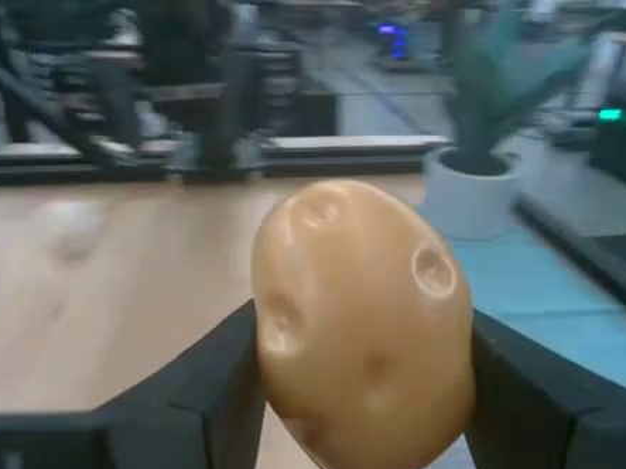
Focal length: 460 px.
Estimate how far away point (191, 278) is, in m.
0.43
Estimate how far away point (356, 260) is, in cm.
8.0
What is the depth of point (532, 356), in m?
0.07
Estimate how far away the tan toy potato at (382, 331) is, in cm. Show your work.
True size ≈ 3.9 cm
Opposite edges: (258, 341), (471, 324)
Apparent size = √((471 - 258)² + (341 - 324)²) = 214 px
Depth = focal length · true size / apparent size = 460 · 3.9 / 214 = 8.4 cm
